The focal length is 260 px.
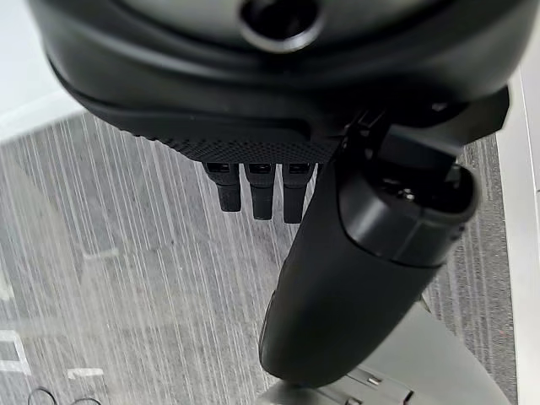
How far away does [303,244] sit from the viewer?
84 millimetres

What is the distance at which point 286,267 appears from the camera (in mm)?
97

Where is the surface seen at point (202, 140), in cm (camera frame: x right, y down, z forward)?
(-2.3, -2.1, 7.2)

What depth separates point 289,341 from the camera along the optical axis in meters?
0.099

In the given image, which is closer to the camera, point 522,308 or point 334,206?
point 334,206

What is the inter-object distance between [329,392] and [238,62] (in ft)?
0.394

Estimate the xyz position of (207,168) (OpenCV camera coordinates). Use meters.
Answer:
(-0.032, -0.020, 0.112)

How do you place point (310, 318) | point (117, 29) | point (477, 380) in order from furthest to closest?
point (477, 380) → point (310, 318) → point (117, 29)

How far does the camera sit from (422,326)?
0.117 meters

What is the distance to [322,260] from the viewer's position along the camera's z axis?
0.075m

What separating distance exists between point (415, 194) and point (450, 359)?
9.9 cm

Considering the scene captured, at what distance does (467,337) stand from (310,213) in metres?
0.623

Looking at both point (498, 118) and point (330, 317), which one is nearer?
point (498, 118)

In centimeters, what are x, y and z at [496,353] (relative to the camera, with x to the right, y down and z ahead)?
(42.2, 27.5, 50.5)

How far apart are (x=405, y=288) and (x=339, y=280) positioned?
1.7 cm

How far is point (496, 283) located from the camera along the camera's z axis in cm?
49.0

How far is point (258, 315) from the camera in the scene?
0.643 m

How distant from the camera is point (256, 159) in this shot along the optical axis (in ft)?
0.278

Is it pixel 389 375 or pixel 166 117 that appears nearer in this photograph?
pixel 166 117

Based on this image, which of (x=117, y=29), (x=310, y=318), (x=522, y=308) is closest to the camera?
(x=117, y=29)

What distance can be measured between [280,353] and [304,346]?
15 millimetres

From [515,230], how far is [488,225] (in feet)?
0.182

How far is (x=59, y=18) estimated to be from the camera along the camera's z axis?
0.043 meters
